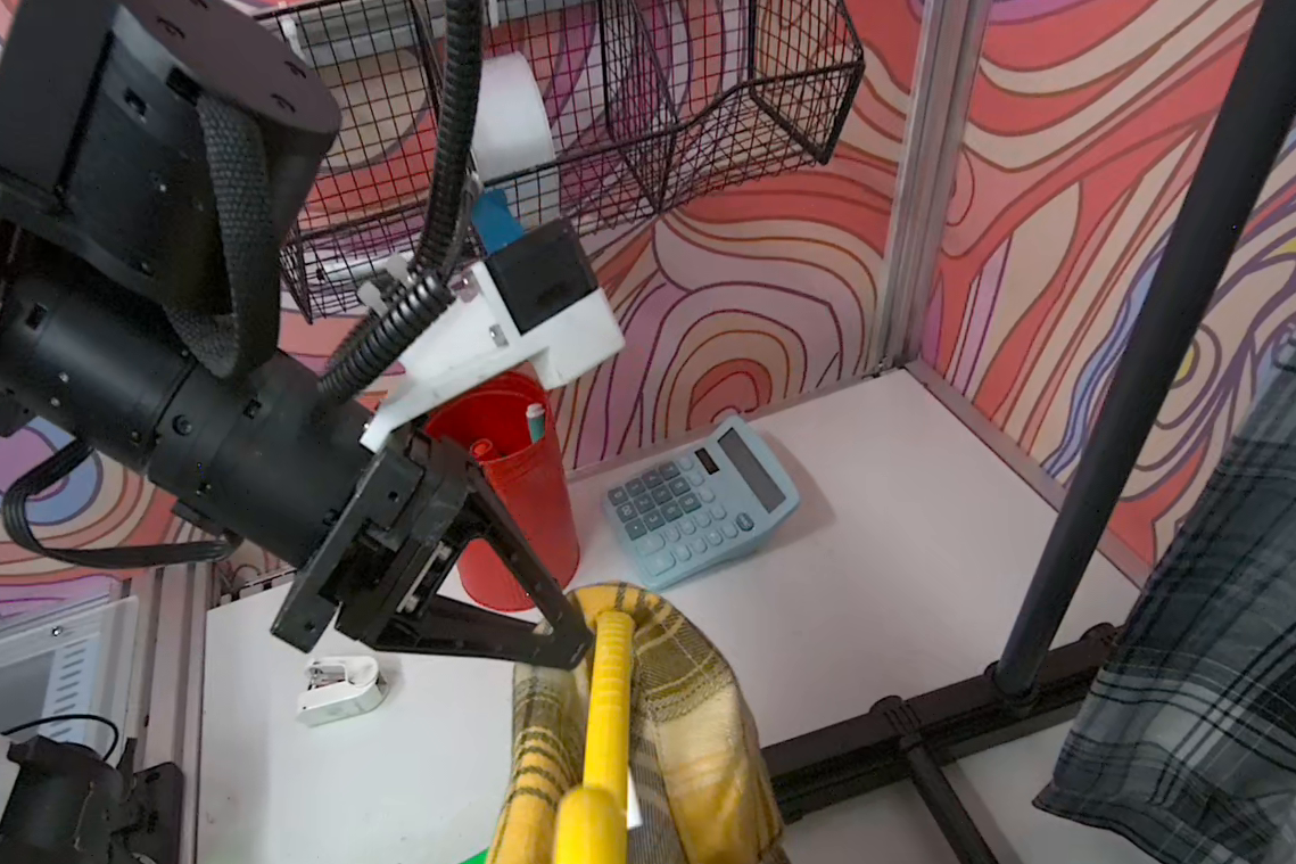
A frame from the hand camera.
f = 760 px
- Across, is the calculator bigger than 0.06m? Return a boolean.
- true
- Can you tell how far the red cup is from the camera?
- 0.544m
- please estimate depth for the calculator
- 0.657m
